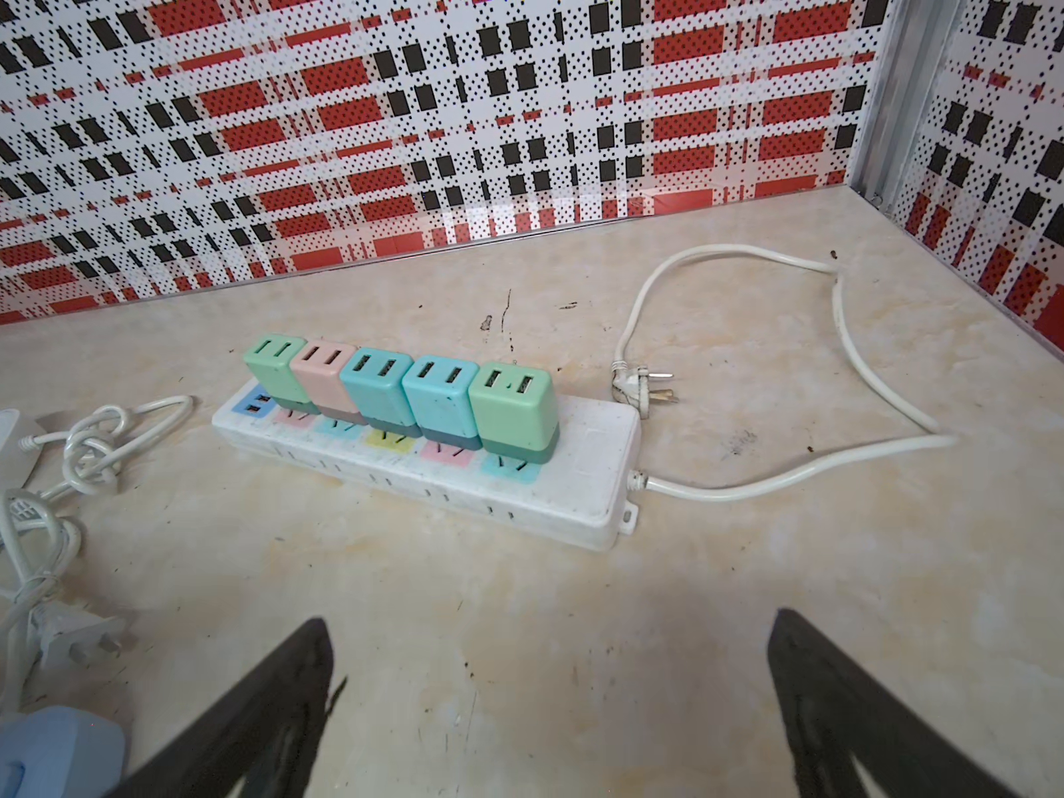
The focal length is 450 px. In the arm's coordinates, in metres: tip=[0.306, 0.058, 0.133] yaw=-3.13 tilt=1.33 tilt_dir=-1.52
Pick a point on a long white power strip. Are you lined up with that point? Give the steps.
Long white power strip: pixel (565, 500)
Where the gripper would land if lowered vertically: (593, 787)
Gap right in the image ≈ -0.003 m
Gap up in the image ≈ 0.103 m
Image right, in the arm's axes = (cos(yaw), sin(yaw)) = (cos(-3.13), sin(-3.13)) = (-1.000, -0.012)
Image up, in the arm's axes = (-sin(yaw), cos(yaw)) = (0.012, -1.000)
Move = gap right × image right + gap up × image up = -0.003 × (-1.000, -0.012) + 0.103 × (0.012, -1.000) = (0.004, -0.103) m
New position = tip + move = (0.306, 0.058) + (0.004, -0.103) = (0.310, -0.045) m
Distance to move = √(0.004² + (-0.103)²) = 0.103 m
Lined up (within 0.02 m)? 0.103 ≥ 0.02, so no
